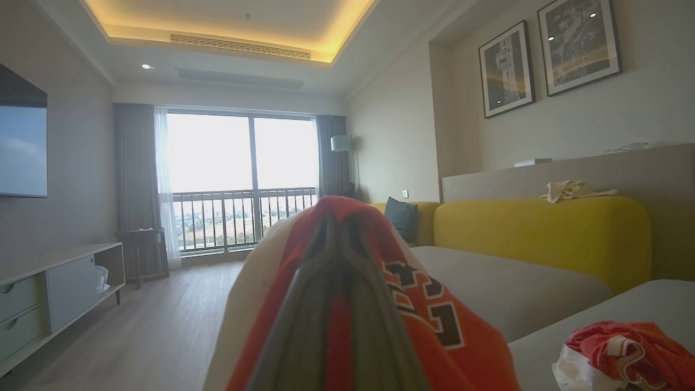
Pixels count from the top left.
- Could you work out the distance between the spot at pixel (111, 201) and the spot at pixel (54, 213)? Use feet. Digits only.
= 3.2
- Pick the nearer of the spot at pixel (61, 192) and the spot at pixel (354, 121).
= spot at pixel (61, 192)
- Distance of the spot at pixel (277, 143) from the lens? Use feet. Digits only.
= 12.5
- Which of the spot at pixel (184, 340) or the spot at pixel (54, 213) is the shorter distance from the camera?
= spot at pixel (184, 340)
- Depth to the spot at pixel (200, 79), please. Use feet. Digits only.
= 10.5
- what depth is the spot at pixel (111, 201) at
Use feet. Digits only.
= 9.0
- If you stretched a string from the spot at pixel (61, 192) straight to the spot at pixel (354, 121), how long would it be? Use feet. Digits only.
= 10.1
